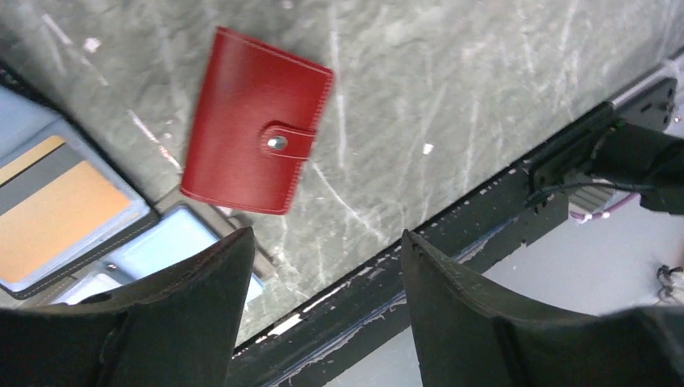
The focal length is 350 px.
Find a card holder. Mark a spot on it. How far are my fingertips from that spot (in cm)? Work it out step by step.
Where the fingertips would meet: at (326, 236), depth ~ 14.9 cm
Card holder: at (264, 92), depth ~ 20.8 cm
Ahead = object depth - fingertip depth = 20.8 - 14.9 = 5.9 cm
Right of the fingertips ~ -3.9 cm
Down from the fingertips ~ -7.9 cm
Distance = sqrt(ahead**2 + right**2 + down**2) = sqrt(5.9**2 + (-3.9)**2 + (-7.9)**2) = 10.6 cm
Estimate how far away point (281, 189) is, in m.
0.238
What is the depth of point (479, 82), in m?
0.293
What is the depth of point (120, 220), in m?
0.219
